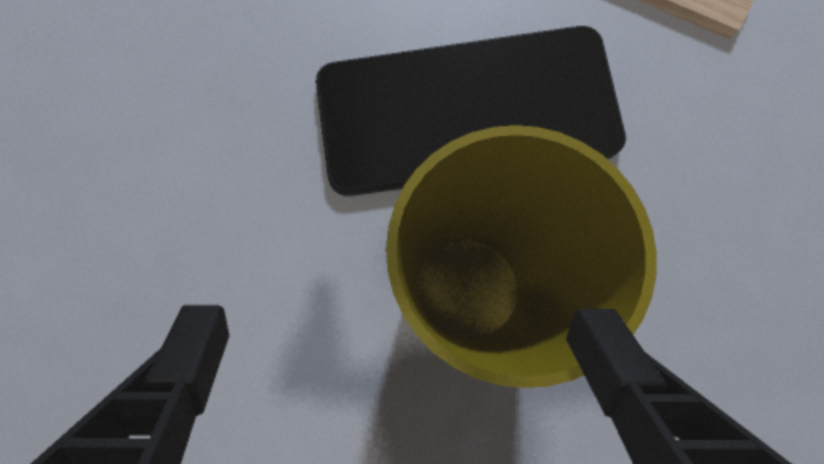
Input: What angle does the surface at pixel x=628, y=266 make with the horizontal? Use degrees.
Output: 83°.
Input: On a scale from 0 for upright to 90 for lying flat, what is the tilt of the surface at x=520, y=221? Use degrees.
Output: 7°.
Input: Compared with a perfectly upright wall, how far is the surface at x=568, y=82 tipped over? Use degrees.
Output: 90°.
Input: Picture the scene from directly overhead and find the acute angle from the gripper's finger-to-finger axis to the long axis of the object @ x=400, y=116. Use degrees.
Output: 8°.
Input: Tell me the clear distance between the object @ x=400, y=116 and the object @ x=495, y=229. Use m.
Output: 0.027 metres.
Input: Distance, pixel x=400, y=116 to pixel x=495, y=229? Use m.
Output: 0.075 metres.
